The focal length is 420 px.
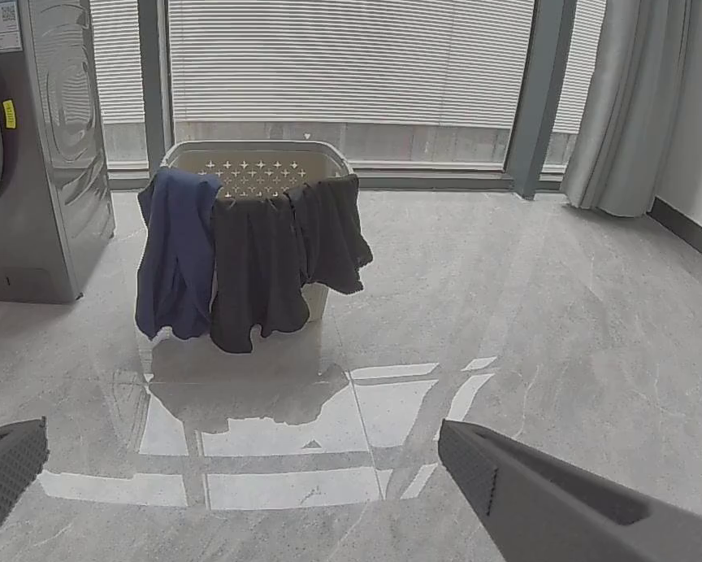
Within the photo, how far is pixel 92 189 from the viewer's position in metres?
0.92

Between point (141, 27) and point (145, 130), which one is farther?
point (145, 130)

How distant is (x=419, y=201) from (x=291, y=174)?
761 mm

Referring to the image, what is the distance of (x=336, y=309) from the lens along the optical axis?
103.6 cm

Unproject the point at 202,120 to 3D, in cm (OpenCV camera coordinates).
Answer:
(-53.1, -58.9, 141.9)

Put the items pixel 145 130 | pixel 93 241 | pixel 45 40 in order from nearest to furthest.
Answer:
pixel 45 40, pixel 93 241, pixel 145 130

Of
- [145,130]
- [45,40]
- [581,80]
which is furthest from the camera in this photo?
[581,80]

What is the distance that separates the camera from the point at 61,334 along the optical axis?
792mm

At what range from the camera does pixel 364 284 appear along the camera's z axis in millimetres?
1136

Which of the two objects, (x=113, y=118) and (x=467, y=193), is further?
(x=467, y=193)

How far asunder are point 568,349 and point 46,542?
111.5 centimetres

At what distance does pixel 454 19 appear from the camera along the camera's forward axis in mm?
1443

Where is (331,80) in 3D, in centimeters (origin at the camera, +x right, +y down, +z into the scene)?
(-4.8, -73.1, 146.0)

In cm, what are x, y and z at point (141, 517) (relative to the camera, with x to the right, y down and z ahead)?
(-28.8, 36.9, 55.1)

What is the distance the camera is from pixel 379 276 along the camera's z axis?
1.18 metres

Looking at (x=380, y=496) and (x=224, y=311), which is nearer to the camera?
(x=380, y=496)

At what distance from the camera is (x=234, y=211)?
72.9 cm

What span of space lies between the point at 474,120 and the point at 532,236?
555mm

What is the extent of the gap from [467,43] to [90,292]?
157.8cm

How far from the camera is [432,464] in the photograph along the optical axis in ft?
2.40

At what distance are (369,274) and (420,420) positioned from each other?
1.542 feet

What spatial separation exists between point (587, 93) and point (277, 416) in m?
1.82

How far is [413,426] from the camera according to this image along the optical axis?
0.79m
